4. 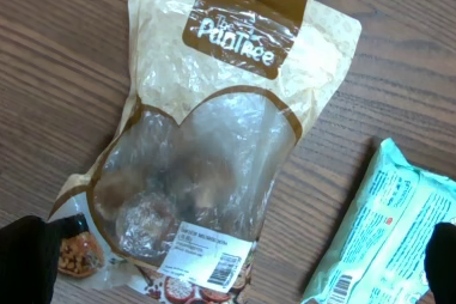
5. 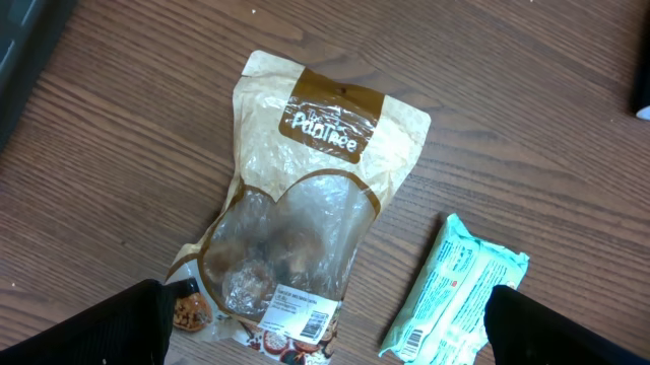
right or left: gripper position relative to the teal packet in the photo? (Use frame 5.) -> left
